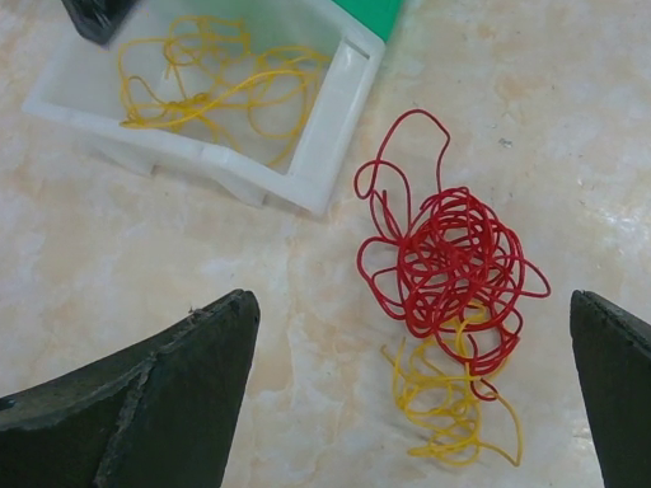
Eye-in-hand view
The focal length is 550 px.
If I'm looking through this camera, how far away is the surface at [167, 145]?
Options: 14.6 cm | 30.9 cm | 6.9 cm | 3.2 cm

30.9 cm

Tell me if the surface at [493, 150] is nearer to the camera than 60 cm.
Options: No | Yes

Yes

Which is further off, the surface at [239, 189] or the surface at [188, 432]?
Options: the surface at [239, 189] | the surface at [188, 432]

the surface at [239, 189]

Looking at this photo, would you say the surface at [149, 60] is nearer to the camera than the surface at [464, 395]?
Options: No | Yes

No

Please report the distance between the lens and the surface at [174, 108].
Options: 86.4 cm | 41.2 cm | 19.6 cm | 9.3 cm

41.2 cm

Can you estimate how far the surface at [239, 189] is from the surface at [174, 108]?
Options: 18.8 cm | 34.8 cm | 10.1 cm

10.1 cm

